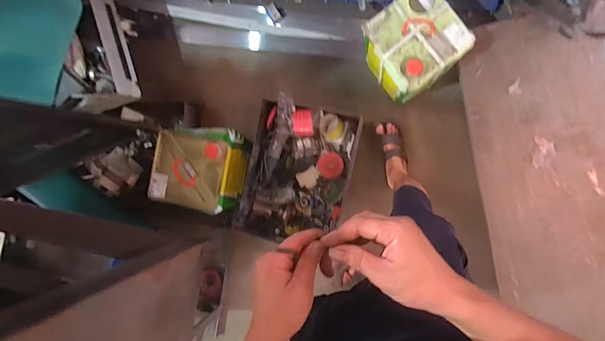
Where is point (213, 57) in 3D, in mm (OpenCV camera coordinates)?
(-384, -499, 1534)

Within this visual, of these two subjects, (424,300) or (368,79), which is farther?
(368,79)

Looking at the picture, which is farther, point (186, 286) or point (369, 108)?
point (369, 108)

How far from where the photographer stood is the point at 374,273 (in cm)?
35.4

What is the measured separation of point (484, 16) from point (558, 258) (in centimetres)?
92.2

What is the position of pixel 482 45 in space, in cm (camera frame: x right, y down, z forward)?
(59.4, -41.2, 107.6)

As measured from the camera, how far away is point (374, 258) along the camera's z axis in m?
0.360

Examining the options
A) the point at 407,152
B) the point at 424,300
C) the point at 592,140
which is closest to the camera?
the point at 424,300

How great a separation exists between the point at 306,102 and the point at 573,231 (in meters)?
0.991

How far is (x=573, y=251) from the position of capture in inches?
40.93

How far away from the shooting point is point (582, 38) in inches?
39.35

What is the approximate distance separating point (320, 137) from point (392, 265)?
1.026m

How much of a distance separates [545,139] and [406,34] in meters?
0.564

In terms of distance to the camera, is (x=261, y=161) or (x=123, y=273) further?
(x=261, y=161)

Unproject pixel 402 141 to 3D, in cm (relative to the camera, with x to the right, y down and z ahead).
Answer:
(39.6, -11.5, 131.7)

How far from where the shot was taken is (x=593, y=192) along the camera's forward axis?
1.016 m

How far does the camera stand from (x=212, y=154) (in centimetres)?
111.6

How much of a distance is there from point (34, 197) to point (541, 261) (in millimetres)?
1957

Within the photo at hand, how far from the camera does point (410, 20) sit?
99.0 cm

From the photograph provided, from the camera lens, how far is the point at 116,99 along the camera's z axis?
1414 mm

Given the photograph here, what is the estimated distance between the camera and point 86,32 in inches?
53.41

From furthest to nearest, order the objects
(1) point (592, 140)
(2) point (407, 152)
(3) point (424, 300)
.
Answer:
(2) point (407, 152), (1) point (592, 140), (3) point (424, 300)

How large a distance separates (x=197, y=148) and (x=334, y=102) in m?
0.519
